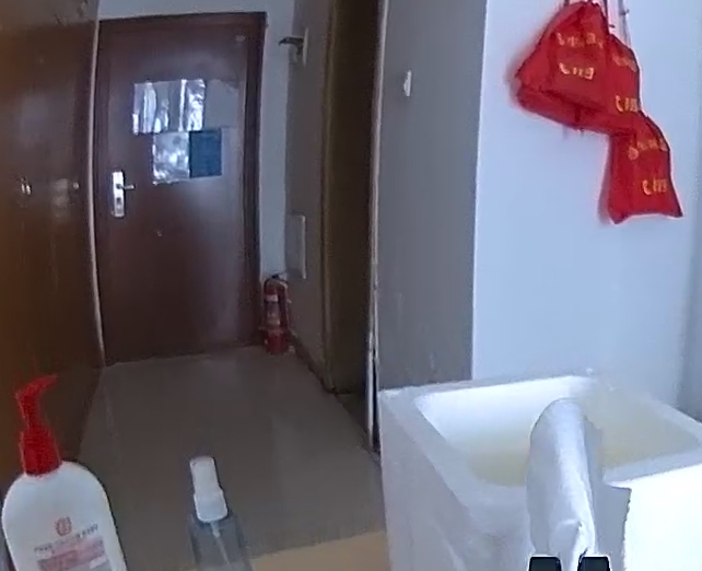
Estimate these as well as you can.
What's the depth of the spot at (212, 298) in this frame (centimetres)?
around 410.3cm
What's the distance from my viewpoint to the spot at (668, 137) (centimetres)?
around 175.0cm
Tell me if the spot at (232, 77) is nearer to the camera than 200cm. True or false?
false
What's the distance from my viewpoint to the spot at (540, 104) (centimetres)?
around 158.5cm
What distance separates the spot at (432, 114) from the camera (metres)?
around 1.883m
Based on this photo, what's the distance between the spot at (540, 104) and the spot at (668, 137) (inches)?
around 18.2in
